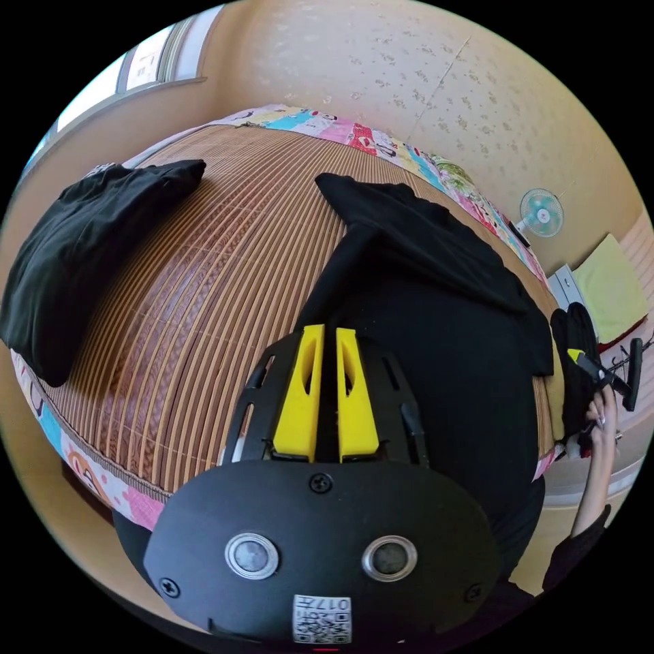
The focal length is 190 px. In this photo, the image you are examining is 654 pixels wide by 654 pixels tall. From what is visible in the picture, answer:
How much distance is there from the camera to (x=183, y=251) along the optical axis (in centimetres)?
19.8

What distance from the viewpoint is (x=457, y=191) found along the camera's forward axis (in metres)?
0.791

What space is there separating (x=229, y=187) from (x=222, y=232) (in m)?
0.138

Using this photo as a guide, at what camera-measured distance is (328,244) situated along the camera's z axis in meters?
0.269

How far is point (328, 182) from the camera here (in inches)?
11.66

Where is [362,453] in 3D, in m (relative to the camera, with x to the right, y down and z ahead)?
(0.011, 0.043, 0.061)

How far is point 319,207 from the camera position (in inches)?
12.02

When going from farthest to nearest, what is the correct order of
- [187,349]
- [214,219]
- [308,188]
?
[308,188]
[214,219]
[187,349]

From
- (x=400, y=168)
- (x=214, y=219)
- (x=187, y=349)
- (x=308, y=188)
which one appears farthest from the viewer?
(x=400, y=168)

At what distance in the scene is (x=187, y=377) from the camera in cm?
15.2

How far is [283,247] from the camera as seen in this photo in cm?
24.7

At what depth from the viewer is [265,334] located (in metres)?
0.192

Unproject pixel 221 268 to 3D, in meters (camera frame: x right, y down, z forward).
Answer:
(-0.133, -0.081, 0.207)

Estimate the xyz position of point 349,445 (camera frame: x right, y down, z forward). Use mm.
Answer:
(7, 40, 63)

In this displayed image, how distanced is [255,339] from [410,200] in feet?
1.553

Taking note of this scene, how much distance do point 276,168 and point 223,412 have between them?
0.486 metres

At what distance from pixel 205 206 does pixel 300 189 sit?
184 mm

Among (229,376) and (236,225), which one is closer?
(229,376)

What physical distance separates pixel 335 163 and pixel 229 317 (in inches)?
20.81

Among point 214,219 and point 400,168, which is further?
point 400,168

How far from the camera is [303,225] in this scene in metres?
0.274

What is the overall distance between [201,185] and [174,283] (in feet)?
0.796

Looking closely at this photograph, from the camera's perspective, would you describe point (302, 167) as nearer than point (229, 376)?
No
